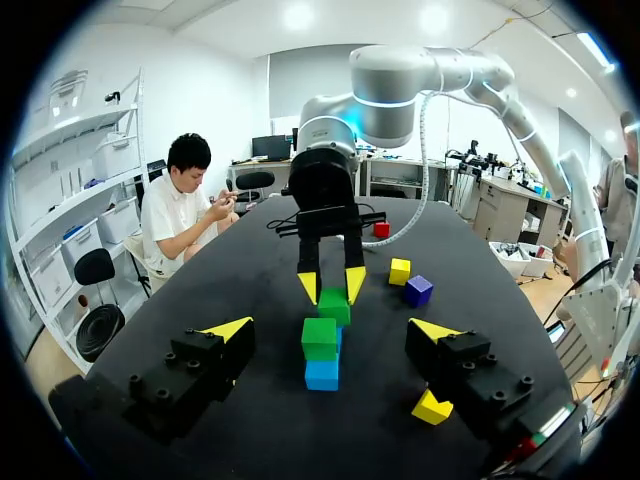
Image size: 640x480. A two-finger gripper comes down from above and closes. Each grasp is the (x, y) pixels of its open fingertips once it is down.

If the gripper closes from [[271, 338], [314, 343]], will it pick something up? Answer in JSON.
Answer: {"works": false, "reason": "finger_hits_object"}

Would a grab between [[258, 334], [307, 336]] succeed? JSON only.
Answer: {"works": false, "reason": "finger_hits_object"}

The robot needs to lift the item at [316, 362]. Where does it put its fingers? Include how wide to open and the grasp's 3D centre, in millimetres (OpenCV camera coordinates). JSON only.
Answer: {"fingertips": [[295, 356], [349, 357]], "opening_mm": 53, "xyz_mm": [-8, 110, 185]}

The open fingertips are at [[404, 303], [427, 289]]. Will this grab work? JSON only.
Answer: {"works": true}

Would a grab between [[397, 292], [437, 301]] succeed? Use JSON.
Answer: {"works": false, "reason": "blocked"}

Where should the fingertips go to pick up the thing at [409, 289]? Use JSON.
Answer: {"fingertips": [[394, 303], [435, 289]]}

